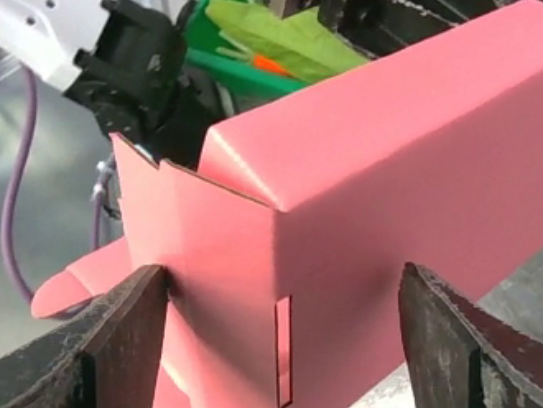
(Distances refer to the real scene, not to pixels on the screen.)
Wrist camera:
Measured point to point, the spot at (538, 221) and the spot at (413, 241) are 73 millimeters apart.
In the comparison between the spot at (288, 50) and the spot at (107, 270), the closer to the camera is the spot at (107, 270).
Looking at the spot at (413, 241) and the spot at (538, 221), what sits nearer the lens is the spot at (413, 241).
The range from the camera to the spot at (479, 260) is 181 millimeters.
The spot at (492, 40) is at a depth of 159 millimeters.
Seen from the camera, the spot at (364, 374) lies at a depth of 163 millimeters.
